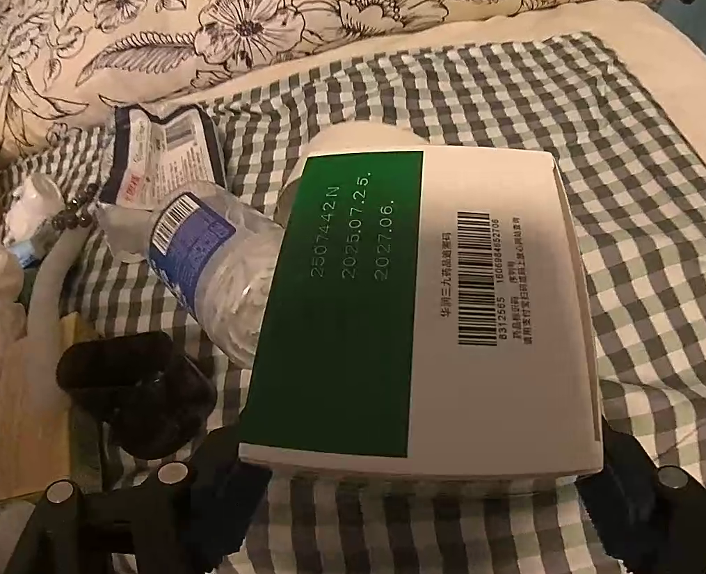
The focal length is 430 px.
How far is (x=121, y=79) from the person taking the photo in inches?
13.26

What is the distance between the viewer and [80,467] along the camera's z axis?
166 mm

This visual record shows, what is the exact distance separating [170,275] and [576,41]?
0.335 metres

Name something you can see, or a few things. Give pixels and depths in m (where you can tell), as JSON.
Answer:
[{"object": "printed pouch", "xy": [167, 149], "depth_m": 0.266}, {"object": "bed", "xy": [667, 294], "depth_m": 0.160}, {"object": "clear plastic bottle", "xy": [215, 260]}, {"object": "green-and-white carton", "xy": [424, 309], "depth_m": 0.090}]

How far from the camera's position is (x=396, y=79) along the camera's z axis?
0.283 m

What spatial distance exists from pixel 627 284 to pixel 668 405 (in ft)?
0.208

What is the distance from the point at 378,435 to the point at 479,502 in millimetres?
93

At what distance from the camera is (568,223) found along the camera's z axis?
96mm

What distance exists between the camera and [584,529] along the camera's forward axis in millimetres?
125

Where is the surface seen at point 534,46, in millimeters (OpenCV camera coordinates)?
(140, -196, 286)

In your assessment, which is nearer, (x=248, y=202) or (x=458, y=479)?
(x=458, y=479)

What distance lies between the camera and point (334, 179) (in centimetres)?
11.4

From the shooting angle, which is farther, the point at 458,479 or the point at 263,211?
the point at 263,211

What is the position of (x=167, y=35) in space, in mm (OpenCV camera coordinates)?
(-184, -229, 327)

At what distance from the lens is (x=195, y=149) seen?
267 mm

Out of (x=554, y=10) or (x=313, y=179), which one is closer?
(x=313, y=179)

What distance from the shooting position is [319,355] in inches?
3.46

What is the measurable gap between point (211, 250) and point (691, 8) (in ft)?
5.215
